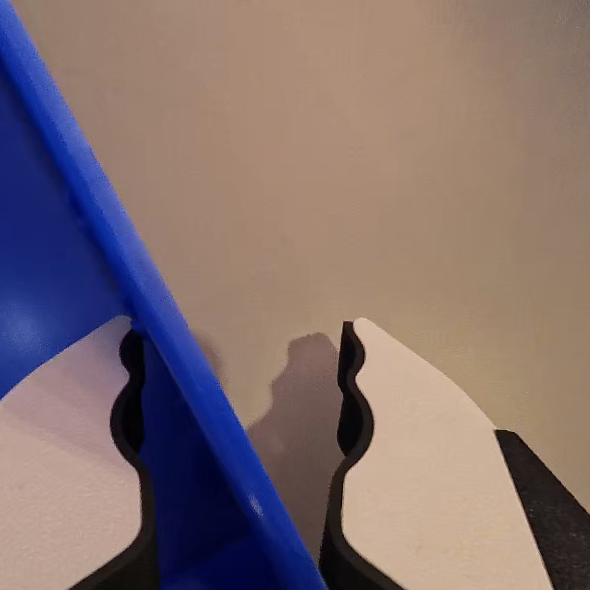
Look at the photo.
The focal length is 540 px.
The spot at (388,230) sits 18.7 centimeters from the camera.
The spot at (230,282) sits 18.1 centimeters from the camera.
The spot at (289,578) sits 8.0 centimeters from the camera.
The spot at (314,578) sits 8.0 centimeters from the camera.
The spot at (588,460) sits 17.4 centimeters from the camera.
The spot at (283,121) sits 19.3 centimeters from the camera.
